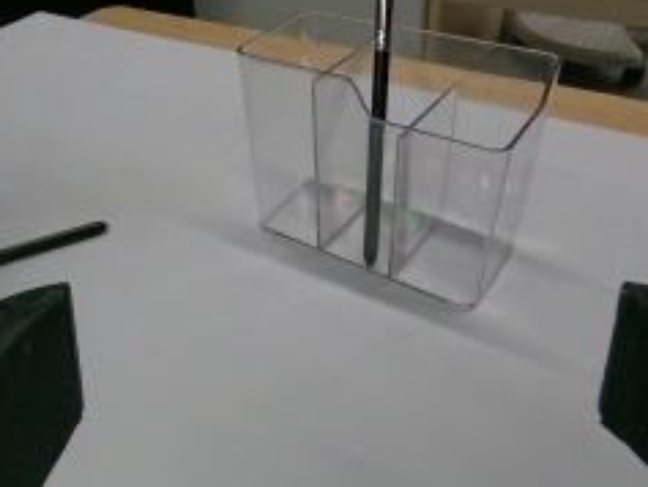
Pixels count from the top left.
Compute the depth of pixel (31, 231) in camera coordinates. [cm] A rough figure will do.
It's roughly 34 cm from the lens.
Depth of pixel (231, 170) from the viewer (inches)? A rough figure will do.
Looks like 15 in.
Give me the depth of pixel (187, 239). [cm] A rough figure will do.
33 cm or so.
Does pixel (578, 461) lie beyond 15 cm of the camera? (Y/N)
Y
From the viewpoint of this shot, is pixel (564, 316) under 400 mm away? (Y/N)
Y
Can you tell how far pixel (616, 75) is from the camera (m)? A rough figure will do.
1.80 m from the camera.
